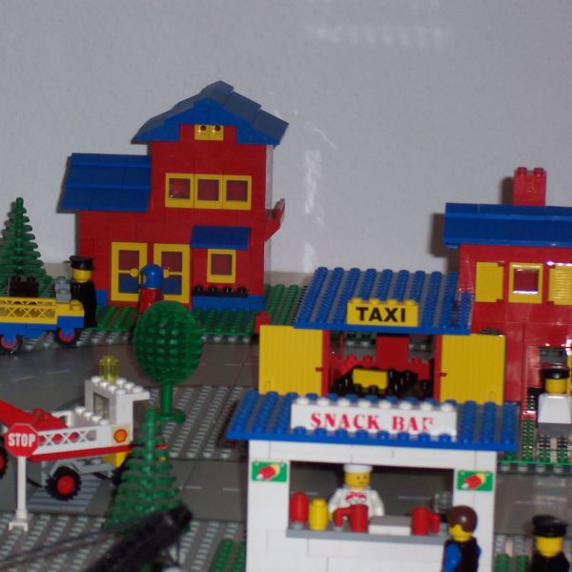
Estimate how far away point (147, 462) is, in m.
1.263
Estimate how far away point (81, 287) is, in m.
1.726
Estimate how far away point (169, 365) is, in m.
1.512
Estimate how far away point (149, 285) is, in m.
1.708
